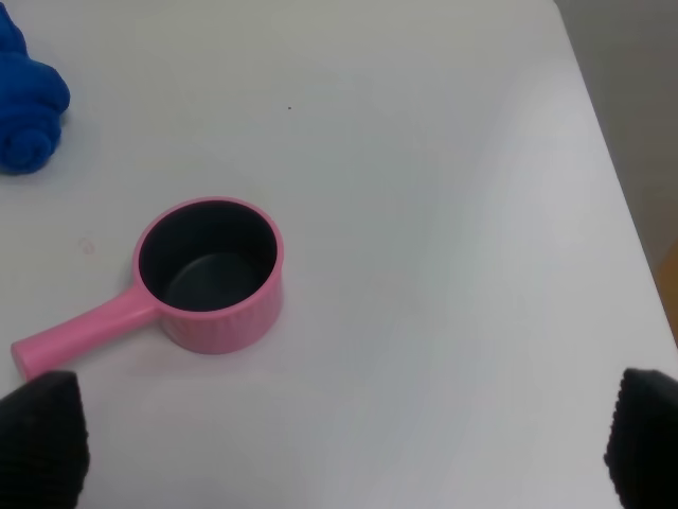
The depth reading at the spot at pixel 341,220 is 0.464 m.
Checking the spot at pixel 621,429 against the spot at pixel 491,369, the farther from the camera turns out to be the spot at pixel 491,369.
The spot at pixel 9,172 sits 0.477 m from the camera.
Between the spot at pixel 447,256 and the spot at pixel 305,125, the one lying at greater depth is the spot at pixel 305,125.
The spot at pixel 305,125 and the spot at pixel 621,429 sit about 0.434 m from each other.
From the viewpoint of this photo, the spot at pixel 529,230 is 0.467 m away.
